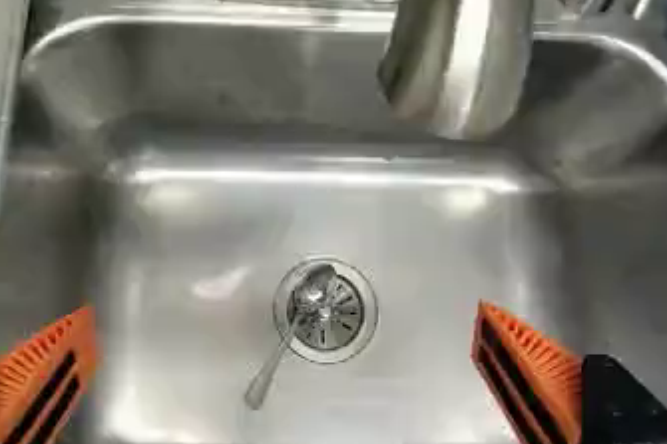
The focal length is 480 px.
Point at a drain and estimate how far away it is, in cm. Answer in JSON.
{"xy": [339, 327], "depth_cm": 51.6}
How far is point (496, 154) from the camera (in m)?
0.56
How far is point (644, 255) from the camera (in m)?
0.42
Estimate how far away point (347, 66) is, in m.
0.42
